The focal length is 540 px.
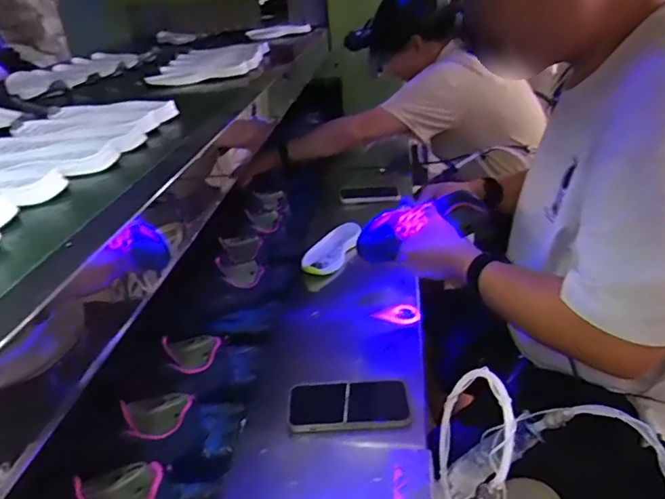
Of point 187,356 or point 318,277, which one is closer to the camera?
point 187,356

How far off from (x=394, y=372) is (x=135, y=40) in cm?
169.8

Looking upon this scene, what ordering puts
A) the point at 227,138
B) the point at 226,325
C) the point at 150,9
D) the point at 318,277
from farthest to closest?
the point at 150,9 → the point at 227,138 → the point at 318,277 → the point at 226,325

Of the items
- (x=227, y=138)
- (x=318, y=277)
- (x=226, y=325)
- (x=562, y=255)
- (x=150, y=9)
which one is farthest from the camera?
(x=150, y=9)

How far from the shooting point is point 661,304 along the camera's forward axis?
0.561m

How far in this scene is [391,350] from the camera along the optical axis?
3.431 feet

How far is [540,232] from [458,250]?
0.459 ft

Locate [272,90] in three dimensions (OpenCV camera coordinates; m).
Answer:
(-0.206, -0.548, 1.866)

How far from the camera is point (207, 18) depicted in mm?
2038

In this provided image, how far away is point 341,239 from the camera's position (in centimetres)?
118.1

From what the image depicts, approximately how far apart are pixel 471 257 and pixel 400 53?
0.894 metres

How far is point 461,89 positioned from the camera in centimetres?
121.7

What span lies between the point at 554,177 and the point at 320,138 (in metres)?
0.668

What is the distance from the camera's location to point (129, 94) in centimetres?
119.8

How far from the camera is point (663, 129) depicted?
488mm

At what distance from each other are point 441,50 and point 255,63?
0.464 metres

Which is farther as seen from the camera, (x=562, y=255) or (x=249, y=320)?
(x=249, y=320)

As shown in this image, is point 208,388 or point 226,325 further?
point 226,325

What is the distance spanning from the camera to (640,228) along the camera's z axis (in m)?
0.572

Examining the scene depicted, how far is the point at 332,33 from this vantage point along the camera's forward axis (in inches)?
76.44

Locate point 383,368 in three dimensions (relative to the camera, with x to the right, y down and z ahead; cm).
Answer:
(9.7, 22.8, 103.5)

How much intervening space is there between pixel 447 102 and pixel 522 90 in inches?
6.62

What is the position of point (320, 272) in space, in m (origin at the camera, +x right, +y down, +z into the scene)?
(-0.024, 0.045, 1.067)
